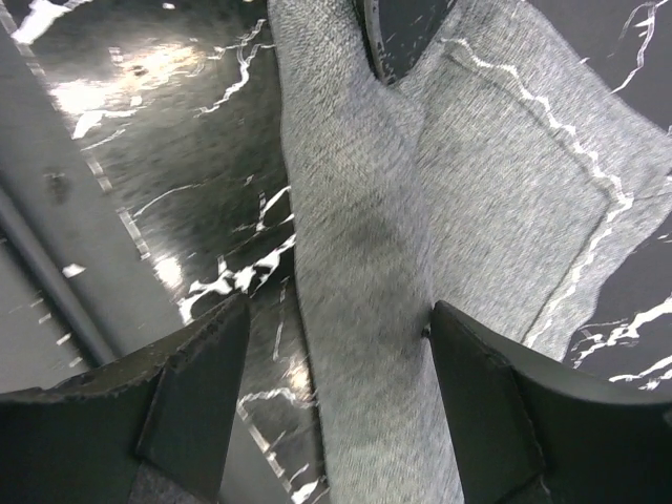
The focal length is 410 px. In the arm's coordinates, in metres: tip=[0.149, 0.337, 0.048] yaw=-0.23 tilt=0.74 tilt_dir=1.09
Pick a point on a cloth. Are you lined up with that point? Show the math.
Cloth: at (488, 184)
Going straight down, the gripper lands at: (321, 291)
Offset right in the image ≈ 0.083 m
Offset up in the image ≈ 0.045 m
Image right, in the arm's axes = (cos(yaw), sin(yaw)) = (cos(-0.23), sin(-0.23)) = (0.974, -0.228)
Image up, in the arm's axes = (-sin(yaw), cos(yaw)) = (0.228, 0.974)
Move = offset right · image right + offset up · image up = 0.083 · (0.974, -0.228) + 0.045 · (0.228, 0.974) = (0.091, 0.025) m
New position = tip + move = (0.149, 0.337) + (0.091, 0.025) = (0.240, 0.362) m
Distance to move = √(0.091² + 0.025²) = 0.094 m
Lined up (within 0.02 m)? 0.094 ≥ 0.02, so no
